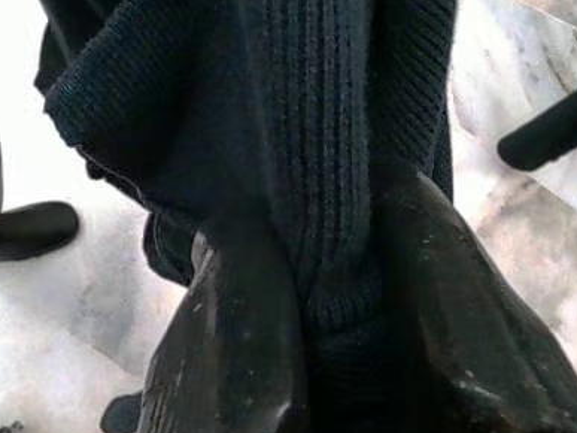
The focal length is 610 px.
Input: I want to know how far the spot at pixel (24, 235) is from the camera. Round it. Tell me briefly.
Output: Around 73 centimetres.
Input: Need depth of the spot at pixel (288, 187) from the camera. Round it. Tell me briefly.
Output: The spot at pixel (288, 187) sits about 7 centimetres away.
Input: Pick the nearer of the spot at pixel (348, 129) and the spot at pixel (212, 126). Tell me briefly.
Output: The spot at pixel (348, 129) sits closer.
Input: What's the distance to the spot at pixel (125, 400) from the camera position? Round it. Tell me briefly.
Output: Somewhere near 72 centimetres.
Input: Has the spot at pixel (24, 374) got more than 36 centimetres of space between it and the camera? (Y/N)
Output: Y
